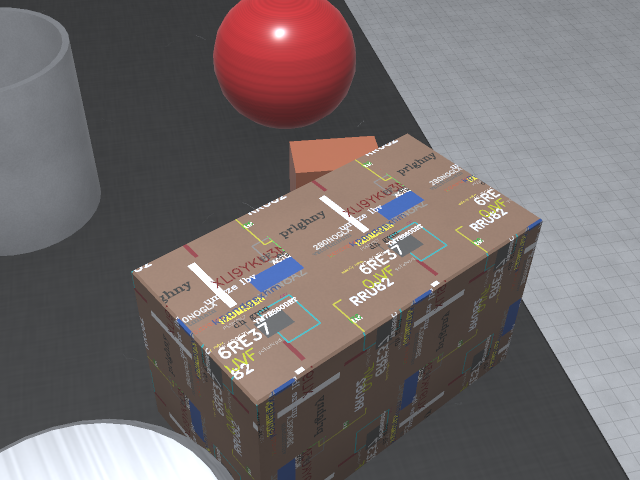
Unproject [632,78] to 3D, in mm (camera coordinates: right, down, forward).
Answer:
(795, -411, 2046)

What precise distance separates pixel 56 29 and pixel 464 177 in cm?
20.3

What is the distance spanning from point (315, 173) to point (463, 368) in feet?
0.408

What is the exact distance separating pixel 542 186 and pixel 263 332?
5.081 feet

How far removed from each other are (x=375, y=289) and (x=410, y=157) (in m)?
0.074

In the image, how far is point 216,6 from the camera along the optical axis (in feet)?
1.901

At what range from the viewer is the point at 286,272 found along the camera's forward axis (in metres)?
0.266

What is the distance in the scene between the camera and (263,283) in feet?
0.860

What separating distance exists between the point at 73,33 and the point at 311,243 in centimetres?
34.6

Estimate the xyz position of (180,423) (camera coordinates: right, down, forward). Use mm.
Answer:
(-52, 68, 299)

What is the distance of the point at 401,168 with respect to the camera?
1.015 ft

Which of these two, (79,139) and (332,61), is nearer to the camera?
(79,139)

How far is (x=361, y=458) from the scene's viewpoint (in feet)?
0.975

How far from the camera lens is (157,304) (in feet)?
0.849

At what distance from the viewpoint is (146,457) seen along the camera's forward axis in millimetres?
178

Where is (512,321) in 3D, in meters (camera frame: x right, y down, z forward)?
(0.078, 0.033, 0.324)

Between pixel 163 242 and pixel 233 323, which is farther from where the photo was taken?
pixel 163 242

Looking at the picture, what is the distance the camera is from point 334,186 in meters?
0.300

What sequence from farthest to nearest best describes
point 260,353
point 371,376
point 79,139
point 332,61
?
point 332,61 → point 79,139 → point 371,376 → point 260,353

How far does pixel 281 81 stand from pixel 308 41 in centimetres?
2.5

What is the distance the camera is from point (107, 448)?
0.179 m

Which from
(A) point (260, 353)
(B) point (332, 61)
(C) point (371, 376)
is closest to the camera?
(A) point (260, 353)

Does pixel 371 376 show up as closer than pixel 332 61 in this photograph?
Yes
